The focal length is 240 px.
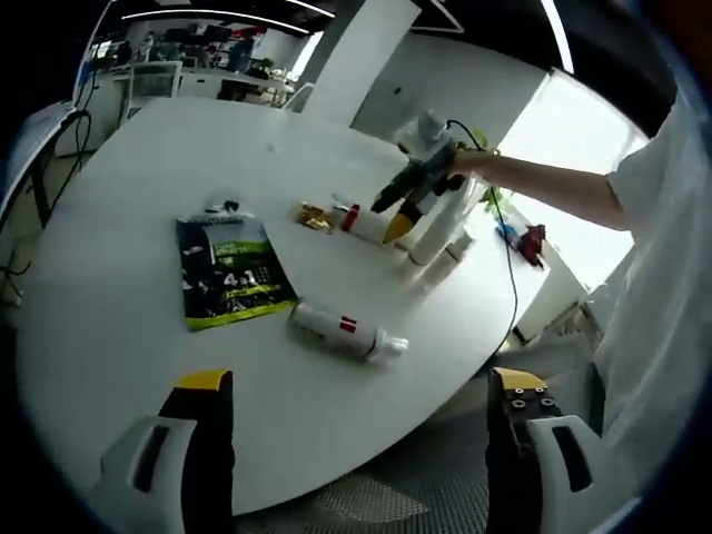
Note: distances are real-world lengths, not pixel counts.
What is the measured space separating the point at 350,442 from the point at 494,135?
9.545 feet

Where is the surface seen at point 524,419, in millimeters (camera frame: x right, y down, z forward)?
(59, 55, 56)

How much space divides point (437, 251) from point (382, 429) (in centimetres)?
24.3

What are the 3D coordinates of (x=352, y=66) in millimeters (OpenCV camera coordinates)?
(-106, -2391, 2050)

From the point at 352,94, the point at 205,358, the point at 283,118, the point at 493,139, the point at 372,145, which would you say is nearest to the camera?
the point at 205,358

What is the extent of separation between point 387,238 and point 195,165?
1.194 ft

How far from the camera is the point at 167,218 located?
0.218 m

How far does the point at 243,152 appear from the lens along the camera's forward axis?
0.417 meters

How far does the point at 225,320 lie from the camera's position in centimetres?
18.5

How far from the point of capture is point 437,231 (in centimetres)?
31.1

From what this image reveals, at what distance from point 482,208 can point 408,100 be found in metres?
2.398

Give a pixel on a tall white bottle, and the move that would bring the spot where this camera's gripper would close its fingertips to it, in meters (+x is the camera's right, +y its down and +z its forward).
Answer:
(443, 221), offset (0.113, -0.111, 0.176)

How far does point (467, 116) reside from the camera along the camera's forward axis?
86.17 inches

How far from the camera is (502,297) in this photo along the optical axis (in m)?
0.514

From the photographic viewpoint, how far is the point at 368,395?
0.661ft

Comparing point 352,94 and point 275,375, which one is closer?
point 275,375

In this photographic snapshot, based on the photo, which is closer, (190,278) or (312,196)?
(190,278)

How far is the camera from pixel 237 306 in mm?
201
